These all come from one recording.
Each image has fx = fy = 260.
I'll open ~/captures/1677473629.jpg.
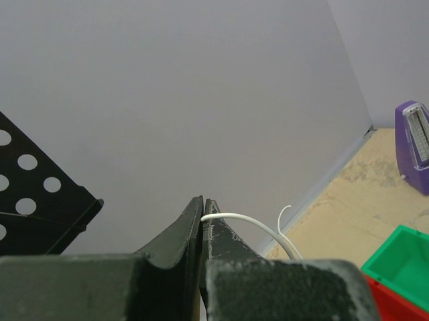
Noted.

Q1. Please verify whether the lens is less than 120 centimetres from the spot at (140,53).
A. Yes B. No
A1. A

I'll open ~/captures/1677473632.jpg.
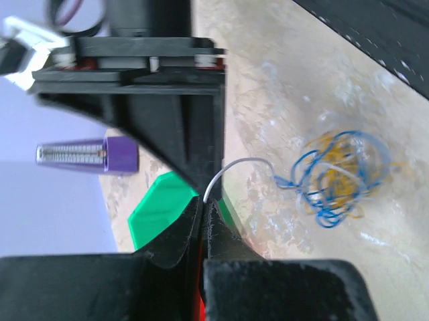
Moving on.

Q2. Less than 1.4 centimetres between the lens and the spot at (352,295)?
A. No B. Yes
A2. A

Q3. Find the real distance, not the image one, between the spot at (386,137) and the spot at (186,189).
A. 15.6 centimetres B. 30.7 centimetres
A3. B

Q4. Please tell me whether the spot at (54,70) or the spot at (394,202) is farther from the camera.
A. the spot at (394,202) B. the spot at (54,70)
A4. A

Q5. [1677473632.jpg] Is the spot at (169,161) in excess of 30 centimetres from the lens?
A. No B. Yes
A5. A

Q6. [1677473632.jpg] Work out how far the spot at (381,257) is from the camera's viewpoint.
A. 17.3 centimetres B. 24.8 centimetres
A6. B

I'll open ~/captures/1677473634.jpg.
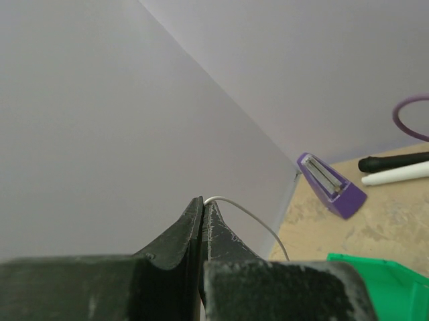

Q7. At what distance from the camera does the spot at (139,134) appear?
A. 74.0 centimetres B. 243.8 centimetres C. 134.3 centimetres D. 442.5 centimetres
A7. A

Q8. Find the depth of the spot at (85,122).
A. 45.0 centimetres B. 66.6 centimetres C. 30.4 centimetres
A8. B

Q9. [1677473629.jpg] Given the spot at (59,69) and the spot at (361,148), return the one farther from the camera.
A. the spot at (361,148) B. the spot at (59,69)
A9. A

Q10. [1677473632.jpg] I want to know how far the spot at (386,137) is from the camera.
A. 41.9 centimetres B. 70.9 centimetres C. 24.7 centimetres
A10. C

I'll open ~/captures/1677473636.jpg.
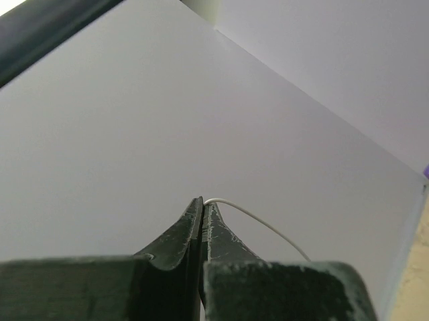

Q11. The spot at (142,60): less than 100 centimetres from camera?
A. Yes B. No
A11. A

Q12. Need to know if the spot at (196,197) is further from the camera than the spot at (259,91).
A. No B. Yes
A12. A

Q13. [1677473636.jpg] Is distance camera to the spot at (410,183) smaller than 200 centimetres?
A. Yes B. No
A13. A

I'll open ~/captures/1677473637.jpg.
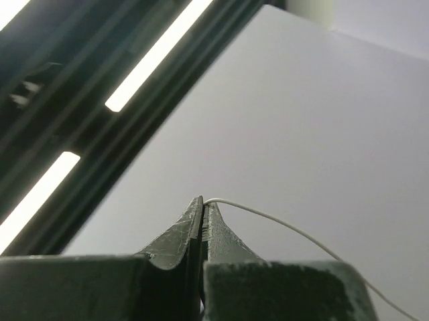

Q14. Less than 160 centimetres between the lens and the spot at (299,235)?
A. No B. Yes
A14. B

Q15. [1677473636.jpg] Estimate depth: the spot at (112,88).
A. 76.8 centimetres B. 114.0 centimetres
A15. A

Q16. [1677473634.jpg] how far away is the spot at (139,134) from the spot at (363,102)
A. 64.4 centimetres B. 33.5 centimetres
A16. A

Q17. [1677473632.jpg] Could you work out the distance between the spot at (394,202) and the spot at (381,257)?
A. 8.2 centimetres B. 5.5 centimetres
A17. B

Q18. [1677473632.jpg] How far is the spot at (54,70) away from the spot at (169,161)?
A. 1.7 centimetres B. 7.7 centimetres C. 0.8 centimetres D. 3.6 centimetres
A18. B

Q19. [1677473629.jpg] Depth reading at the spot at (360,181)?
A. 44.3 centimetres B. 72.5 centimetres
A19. B

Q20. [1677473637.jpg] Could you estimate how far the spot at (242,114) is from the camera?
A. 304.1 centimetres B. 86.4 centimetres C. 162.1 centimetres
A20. B

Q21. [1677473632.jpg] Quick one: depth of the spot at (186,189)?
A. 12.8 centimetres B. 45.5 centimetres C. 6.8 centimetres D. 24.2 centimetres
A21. B

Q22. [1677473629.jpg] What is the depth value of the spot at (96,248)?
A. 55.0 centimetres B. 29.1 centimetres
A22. A

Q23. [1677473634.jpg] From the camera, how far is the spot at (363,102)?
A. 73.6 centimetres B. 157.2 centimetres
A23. A

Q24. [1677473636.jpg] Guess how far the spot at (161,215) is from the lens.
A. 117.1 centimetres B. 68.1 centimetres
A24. B

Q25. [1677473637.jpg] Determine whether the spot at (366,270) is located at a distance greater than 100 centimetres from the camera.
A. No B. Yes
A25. A

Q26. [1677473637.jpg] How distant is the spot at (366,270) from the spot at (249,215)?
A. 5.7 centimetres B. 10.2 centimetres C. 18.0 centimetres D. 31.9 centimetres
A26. D

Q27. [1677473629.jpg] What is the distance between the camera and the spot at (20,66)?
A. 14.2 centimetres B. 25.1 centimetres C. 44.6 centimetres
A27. C

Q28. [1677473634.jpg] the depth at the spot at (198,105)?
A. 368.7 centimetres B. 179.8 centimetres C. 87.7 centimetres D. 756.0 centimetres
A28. C

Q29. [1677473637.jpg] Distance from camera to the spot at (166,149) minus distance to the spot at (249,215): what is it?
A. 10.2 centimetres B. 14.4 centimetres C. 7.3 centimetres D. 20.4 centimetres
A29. B

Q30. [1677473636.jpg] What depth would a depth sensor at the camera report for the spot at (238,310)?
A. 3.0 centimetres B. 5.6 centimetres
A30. A

